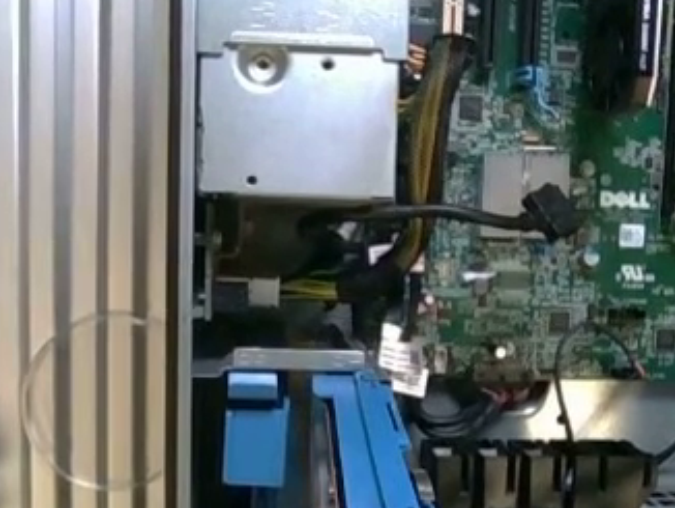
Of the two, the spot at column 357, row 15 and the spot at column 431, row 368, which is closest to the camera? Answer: The spot at column 357, row 15.
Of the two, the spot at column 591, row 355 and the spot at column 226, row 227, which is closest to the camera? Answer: The spot at column 226, row 227.
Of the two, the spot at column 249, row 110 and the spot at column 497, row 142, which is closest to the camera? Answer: The spot at column 249, row 110.
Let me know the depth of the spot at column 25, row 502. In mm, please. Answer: 421 mm.
